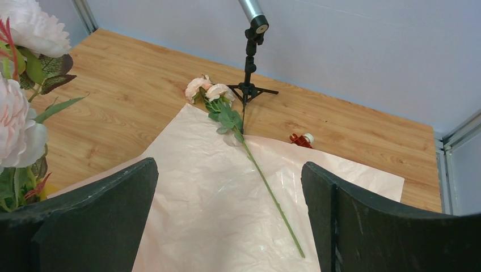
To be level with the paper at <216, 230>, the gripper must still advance 7.8 centimetres.
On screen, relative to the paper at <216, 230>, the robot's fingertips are higher.
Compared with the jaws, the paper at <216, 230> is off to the left.
